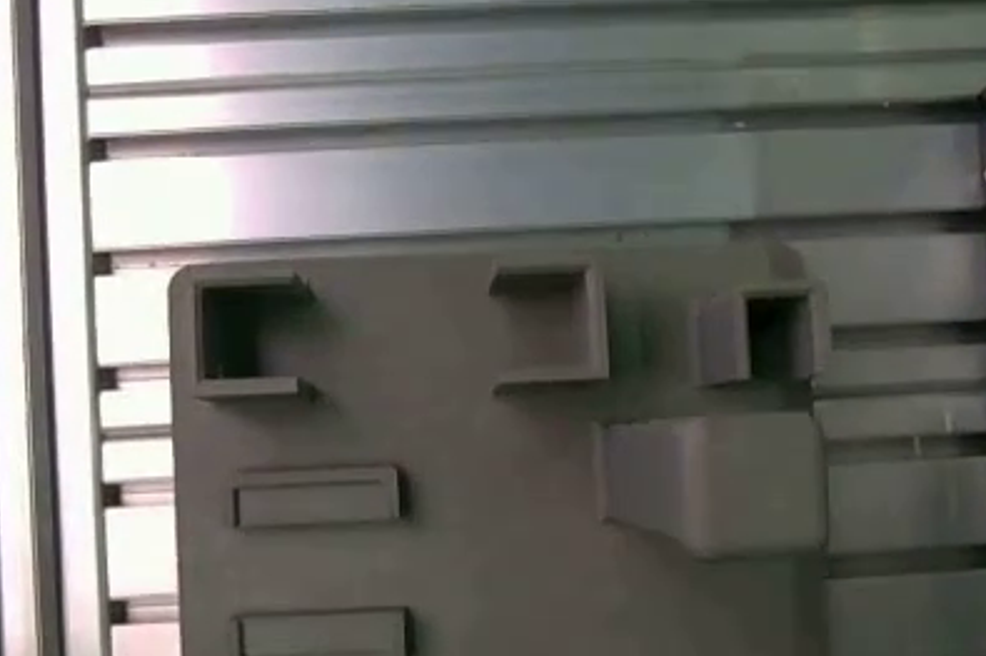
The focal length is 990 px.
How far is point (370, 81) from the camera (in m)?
0.345
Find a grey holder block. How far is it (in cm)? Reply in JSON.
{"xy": [725, 485], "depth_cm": 19.6}
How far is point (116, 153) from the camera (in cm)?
34.3
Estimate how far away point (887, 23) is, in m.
0.349
